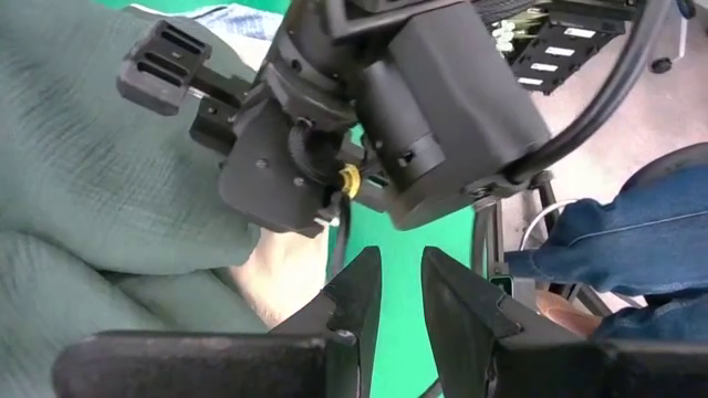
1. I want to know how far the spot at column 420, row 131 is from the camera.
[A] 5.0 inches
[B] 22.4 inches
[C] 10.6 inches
[A]
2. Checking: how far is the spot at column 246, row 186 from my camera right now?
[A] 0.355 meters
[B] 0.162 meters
[B]
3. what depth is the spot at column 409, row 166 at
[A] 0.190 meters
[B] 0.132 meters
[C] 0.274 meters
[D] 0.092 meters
[B]
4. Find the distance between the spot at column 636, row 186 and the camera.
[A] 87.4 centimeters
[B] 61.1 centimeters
[B]
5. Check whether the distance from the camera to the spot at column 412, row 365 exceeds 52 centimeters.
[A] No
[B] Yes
[A]
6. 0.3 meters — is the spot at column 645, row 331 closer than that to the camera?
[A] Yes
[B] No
[B]
